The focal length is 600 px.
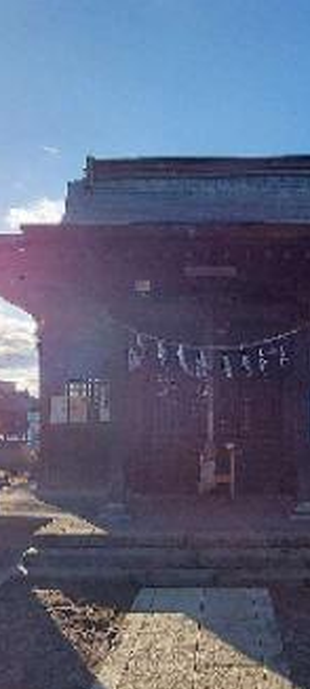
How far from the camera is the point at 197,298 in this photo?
10476mm

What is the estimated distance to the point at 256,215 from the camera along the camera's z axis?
1415 centimetres

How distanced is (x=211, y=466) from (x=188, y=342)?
234 centimetres

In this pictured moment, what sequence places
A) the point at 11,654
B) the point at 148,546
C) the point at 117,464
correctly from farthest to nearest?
the point at 117,464, the point at 148,546, the point at 11,654

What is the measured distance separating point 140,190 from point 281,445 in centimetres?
769

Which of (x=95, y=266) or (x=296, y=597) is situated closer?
(x=296, y=597)

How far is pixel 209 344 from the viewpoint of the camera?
411 inches

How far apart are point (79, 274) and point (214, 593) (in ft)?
19.5

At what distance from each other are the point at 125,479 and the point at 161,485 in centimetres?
99

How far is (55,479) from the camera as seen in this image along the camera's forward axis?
12136 mm

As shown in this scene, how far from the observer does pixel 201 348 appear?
1007 cm

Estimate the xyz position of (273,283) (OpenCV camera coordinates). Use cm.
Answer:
(200, -101, 1008)

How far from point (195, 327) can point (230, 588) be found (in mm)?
5228

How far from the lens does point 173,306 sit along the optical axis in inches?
421

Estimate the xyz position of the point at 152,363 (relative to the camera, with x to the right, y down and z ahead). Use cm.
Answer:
(-2, 38, 1137)

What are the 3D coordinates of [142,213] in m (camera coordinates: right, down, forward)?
(-0.26, -3.07, 14.59)

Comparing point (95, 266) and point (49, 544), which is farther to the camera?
point (95, 266)

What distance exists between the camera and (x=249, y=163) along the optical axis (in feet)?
51.0

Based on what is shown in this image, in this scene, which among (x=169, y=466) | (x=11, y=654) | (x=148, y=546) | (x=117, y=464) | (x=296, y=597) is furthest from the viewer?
(x=169, y=466)

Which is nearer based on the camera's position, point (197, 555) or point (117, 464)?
point (197, 555)

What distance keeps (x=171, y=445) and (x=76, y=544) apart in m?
3.61

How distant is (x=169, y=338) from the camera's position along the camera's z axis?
36.3 ft

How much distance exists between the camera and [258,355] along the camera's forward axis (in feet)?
34.7
